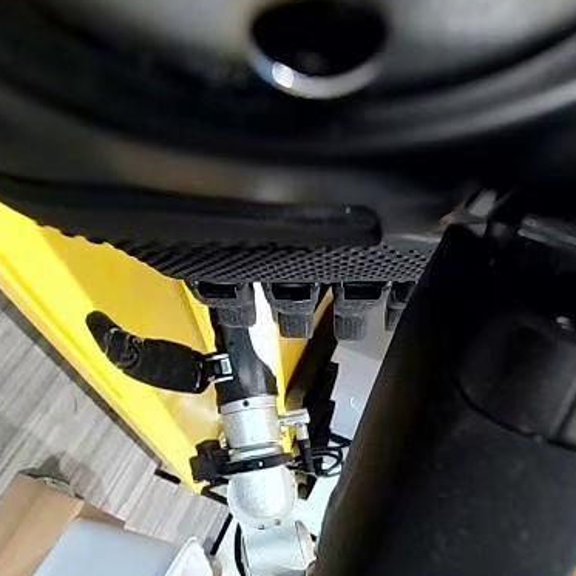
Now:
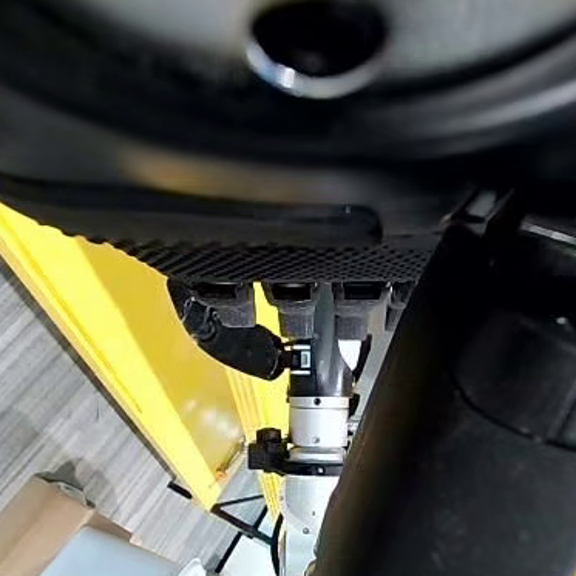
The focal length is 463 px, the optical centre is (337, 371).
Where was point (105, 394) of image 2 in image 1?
[82, 384]
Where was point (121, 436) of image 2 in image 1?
[101, 427]
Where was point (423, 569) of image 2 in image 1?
on the gripper
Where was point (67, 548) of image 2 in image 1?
[61, 541]
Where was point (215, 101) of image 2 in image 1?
on the gripper
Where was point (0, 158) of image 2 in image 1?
on the gripper
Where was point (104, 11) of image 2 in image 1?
on the gripper
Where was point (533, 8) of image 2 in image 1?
on the gripper
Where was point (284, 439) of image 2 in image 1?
moved
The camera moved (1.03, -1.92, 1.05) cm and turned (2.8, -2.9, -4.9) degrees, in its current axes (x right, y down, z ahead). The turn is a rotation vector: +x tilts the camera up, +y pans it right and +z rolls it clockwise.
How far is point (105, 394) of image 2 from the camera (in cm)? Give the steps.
In image 1: (82, 384)
Lens distortion: small
Without the rotation = (82, 384) rotated by (-2.8, 2.9, 4.9) degrees = (110, 386)
Shift in y = 386 - 394 = -8 px, too small to triangulate
Depth by eye ~ 140.1 cm
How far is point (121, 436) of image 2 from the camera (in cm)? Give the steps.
In image 1: (101, 427)
Lens distortion: small
Without the rotation = (101, 427) rotated by (-2.8, 2.9, 4.9) degrees = (124, 429)
Shift in y = 429 - 436 = -7 px, too small to triangulate
Depth by eye ~ 156.0 cm
